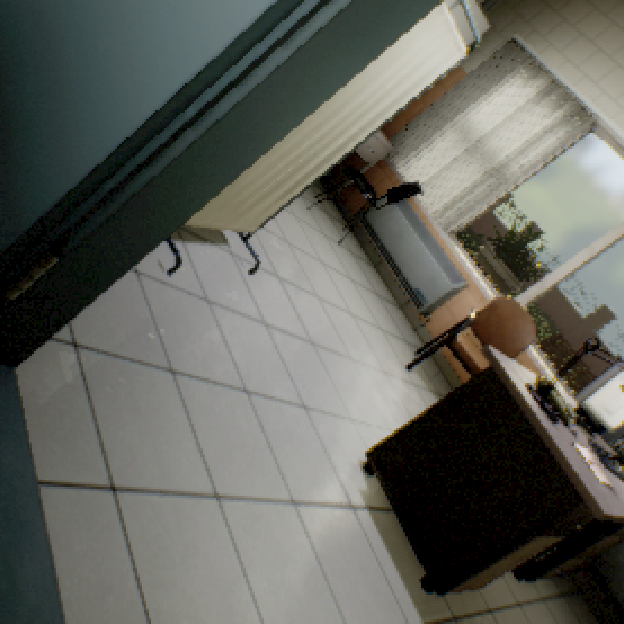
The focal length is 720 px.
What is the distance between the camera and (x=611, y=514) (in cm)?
322

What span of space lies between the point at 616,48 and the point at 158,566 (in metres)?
6.08

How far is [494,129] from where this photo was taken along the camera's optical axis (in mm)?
6689

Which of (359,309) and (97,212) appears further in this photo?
(359,309)

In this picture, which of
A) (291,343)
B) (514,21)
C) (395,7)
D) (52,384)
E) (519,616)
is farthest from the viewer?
(514,21)

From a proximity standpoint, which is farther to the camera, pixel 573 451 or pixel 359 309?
pixel 359 309

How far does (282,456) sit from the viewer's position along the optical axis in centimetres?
317

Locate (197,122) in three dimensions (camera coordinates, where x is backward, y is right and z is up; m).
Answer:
(-1.64, -0.27, 0.45)

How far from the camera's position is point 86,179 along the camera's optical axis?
65.2 inches

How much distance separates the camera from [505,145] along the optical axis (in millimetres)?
6632

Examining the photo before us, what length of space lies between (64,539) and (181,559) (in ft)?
1.44

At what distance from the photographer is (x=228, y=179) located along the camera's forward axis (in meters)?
1.79

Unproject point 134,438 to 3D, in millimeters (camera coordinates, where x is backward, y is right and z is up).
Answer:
(-2387, -578, -383)

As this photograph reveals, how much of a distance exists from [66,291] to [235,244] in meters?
2.42

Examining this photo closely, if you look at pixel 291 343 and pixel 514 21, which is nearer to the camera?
pixel 291 343

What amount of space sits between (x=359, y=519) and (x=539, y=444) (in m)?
0.85

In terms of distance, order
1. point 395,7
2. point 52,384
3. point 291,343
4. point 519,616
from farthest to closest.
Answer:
point 519,616 > point 291,343 > point 52,384 > point 395,7

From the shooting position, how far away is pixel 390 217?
697 cm

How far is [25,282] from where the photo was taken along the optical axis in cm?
177

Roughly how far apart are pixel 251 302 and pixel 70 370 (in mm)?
1674

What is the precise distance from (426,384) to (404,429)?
221 cm

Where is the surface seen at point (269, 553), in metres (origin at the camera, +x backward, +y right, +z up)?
(-2.66, -0.16, -0.79)

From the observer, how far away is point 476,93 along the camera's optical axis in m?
6.89
